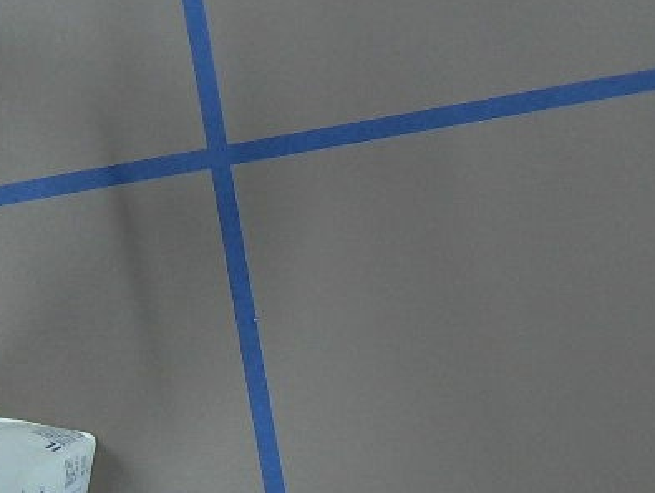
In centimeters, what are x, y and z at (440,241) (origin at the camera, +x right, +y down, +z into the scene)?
(5.5, -0.2, 37.5)

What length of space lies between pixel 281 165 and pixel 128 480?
174 millimetres

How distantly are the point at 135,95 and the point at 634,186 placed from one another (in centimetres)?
24.8

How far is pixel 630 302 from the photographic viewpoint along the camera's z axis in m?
0.365

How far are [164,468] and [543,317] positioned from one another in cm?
20.1

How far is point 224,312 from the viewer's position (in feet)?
1.257

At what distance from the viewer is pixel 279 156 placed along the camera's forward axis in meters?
0.384

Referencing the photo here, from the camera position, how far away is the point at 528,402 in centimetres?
36.7

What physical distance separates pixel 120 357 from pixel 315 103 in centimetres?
15.8

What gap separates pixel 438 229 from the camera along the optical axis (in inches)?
14.77

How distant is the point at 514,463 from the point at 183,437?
0.164 metres

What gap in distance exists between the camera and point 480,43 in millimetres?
378

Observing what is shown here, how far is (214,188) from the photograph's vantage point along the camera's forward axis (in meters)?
0.387

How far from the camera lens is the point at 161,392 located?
0.384 m

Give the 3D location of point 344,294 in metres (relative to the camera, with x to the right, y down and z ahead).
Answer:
(0.008, 0.024, 0.378)

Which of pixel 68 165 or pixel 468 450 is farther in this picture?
pixel 68 165

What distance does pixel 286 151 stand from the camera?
1.260 feet

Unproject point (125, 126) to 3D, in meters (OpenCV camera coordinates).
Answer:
(-0.099, -0.058, 0.392)
